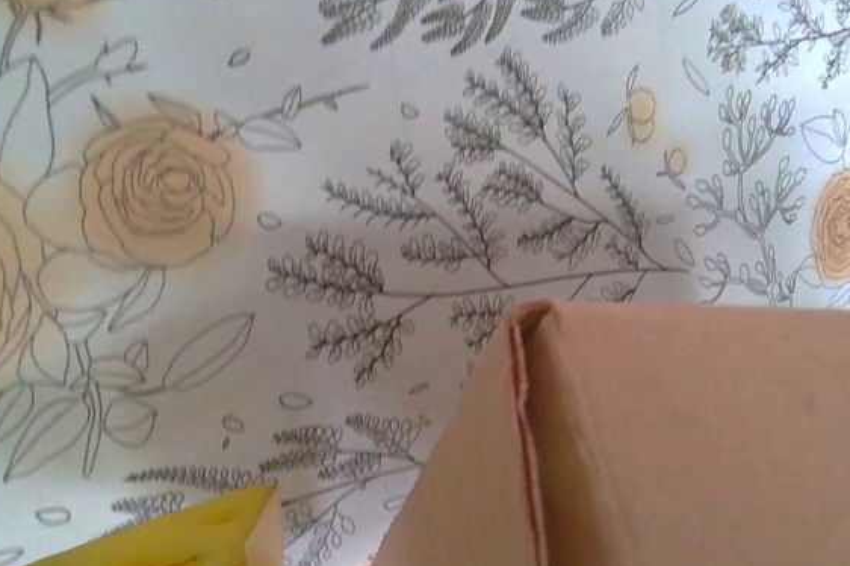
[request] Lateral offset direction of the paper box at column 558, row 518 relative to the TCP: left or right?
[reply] right
